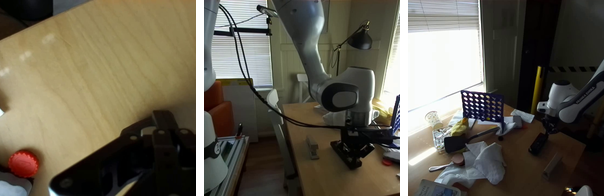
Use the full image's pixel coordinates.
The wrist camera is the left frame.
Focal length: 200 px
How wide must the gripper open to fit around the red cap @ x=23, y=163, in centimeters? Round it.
around 3 centimeters
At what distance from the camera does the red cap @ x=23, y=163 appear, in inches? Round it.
around 8 inches
